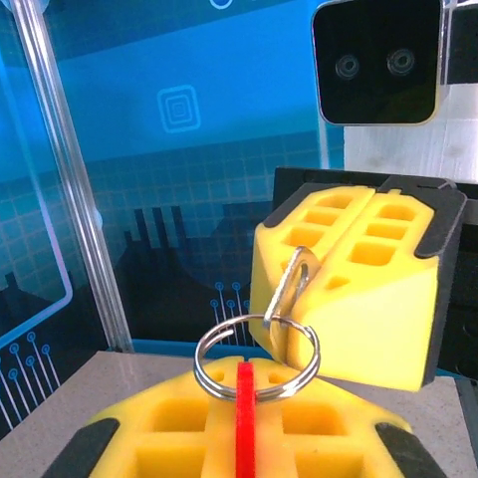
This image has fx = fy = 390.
Q: Robot: what's my move to the key at <286, 291> in my own frame, on all axes? Answer in mm. Tell me briefly.
A: 9mm to the right, 24mm up and 4mm forward in the hand's frame.
